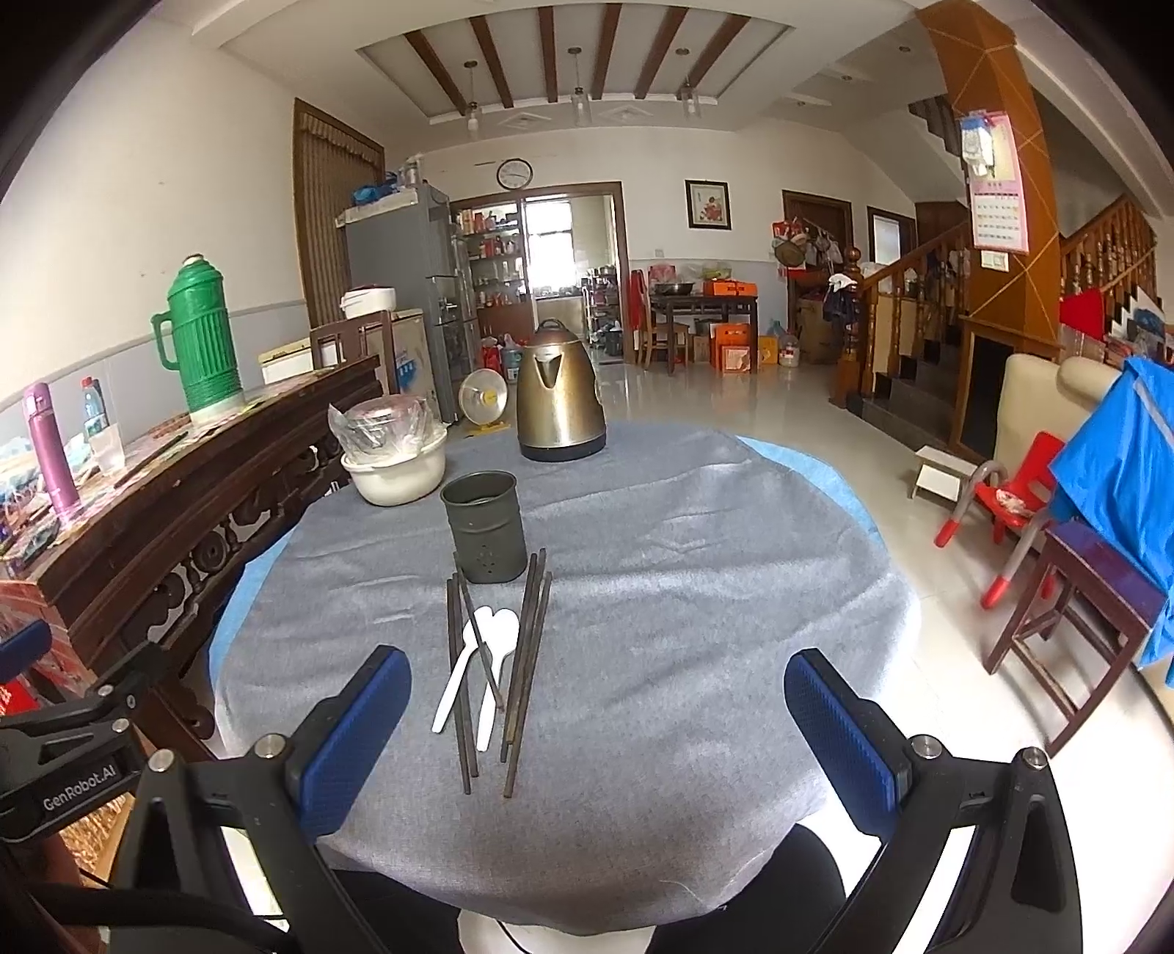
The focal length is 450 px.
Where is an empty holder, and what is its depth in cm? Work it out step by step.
Position in the image: (484, 525)
Edges: (452, 533), (522, 522)
Size in the image = √((522 − 452)² + (533 − 522)²) = 71 px
Physical size ≈ 6.2 cm
Depth = focal length × physical size ÷ size in the image = 450 × 6.2 ÷ 71 = 39.3 cm
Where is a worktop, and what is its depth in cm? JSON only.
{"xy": [696, 587], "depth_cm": 37.9}
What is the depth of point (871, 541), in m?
0.396
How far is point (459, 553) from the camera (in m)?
0.394
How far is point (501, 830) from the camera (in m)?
0.220
